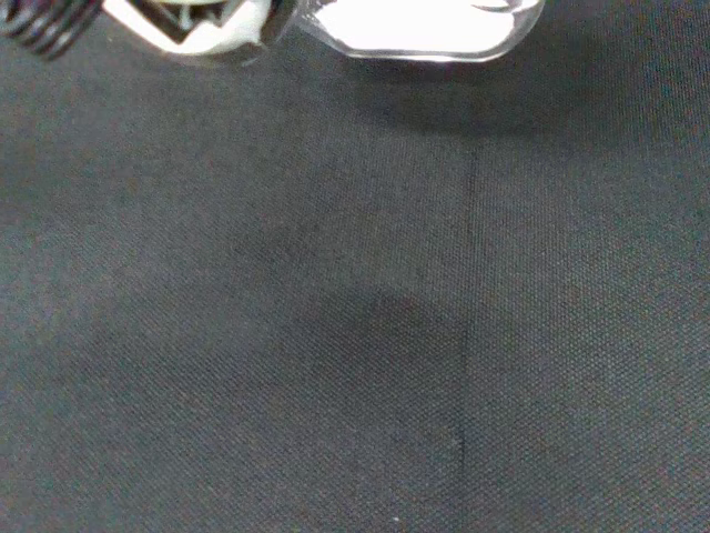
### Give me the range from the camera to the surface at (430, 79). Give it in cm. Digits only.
17

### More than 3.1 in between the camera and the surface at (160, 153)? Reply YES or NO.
YES

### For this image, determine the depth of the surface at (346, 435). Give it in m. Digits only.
0.13

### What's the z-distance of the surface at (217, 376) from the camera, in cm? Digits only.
14

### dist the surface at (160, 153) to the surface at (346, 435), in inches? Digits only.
3

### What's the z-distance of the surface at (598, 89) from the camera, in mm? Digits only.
161

